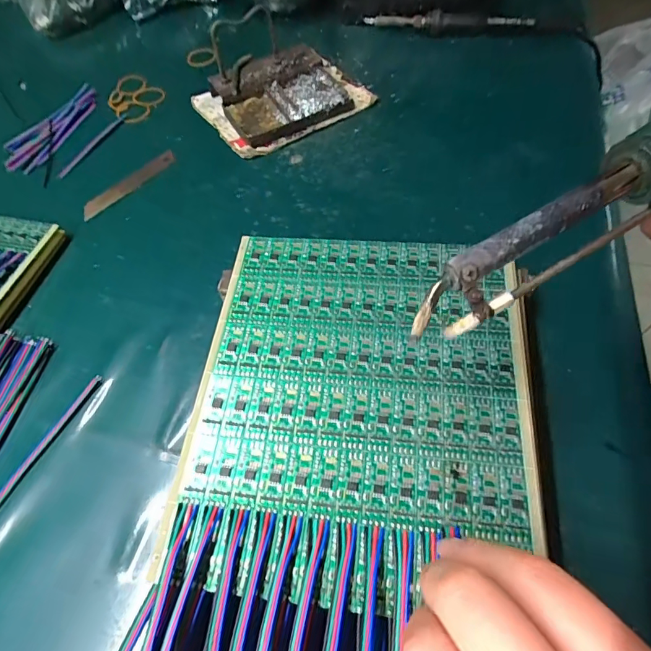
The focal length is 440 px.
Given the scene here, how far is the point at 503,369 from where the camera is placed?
22.4 cm

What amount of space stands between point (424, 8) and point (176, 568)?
0.573 meters

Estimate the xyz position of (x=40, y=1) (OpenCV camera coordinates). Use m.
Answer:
(-0.348, -0.396, 0.538)

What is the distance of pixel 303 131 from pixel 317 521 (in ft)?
1.145

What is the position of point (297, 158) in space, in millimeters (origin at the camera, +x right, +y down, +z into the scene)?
(-25, -152, 399)

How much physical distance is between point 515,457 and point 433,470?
0.124ft

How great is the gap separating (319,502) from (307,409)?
4.4cm

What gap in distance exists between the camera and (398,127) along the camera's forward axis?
1.366ft

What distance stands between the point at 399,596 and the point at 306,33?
1.879ft

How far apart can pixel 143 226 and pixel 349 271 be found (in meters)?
0.198

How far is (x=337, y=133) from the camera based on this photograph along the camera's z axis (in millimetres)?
415

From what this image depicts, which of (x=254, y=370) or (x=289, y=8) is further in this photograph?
(x=289, y=8)

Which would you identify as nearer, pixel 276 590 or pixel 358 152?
pixel 276 590

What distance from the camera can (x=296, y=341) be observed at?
24.1cm

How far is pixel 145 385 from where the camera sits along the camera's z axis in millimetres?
282

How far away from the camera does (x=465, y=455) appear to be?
204 millimetres

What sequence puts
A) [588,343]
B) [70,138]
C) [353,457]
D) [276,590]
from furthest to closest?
[70,138], [588,343], [353,457], [276,590]

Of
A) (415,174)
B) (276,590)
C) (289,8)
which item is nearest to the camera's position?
(276,590)

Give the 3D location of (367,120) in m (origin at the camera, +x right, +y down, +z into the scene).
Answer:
(0.041, -0.196, 0.422)

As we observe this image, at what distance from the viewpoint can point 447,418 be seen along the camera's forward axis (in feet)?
0.700

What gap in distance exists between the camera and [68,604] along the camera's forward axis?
22.1 centimetres

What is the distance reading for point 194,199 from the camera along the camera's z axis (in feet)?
1.232

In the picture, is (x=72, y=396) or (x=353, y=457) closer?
(x=353, y=457)
